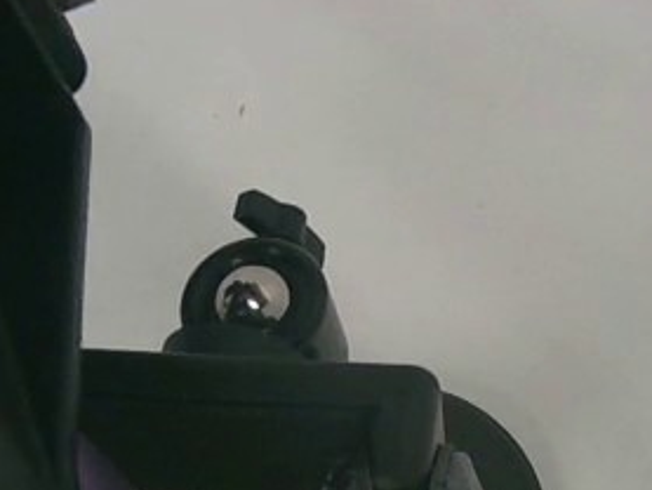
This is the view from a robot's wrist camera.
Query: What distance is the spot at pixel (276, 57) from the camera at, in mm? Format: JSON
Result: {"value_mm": 478}
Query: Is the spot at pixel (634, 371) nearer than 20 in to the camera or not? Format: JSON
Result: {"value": true}
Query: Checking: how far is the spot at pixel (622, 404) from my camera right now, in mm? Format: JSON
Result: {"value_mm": 321}
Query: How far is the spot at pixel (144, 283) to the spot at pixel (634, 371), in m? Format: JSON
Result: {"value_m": 0.214}
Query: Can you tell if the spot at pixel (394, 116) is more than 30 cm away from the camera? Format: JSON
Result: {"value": true}
